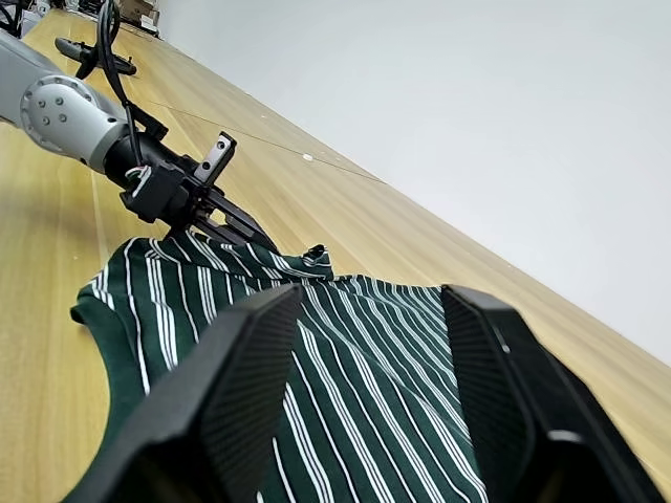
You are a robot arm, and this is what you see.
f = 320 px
Query: Estimate the camera's range to the shirt at column 346, row 420. Give it in cm. Reply in plain English.
Result: Seen from the camera, the shirt at column 346, row 420 lies at a depth of 22.1 cm.
Query: What's the extra depth of the surface at column 64, row 191 beyond the surface at column 133, row 144? Give it in cm. Reply in plain English.
Result: Relative to the surface at column 133, row 144, the surface at column 64, row 191 is further back by 5.3 cm.
Query: In terms of depth, which comes first from the camera: the surface at column 152, row 366 or the surface at column 59, row 228? Reply in plain English.
Result: In the comparison between the surface at column 152, row 366 and the surface at column 59, row 228, the closer to the camera is the surface at column 152, row 366.
Query: the surface at column 169, row 215 vs the surface at column 265, row 263, which is further away
Reply in plain English.
Result: Of the surface at column 169, row 215 and the surface at column 265, row 263, the camera is farther from the surface at column 265, row 263.
